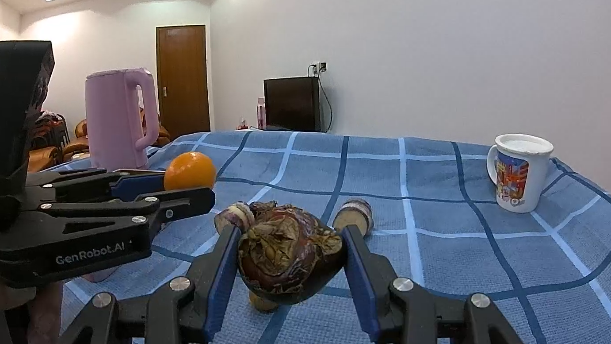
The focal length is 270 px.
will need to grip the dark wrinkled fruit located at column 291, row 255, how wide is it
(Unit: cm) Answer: 4.2cm.
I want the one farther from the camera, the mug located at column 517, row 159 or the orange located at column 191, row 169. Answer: The mug.
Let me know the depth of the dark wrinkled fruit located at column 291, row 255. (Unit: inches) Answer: 3.9in.
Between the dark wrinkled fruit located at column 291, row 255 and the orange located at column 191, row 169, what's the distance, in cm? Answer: 10.8cm.
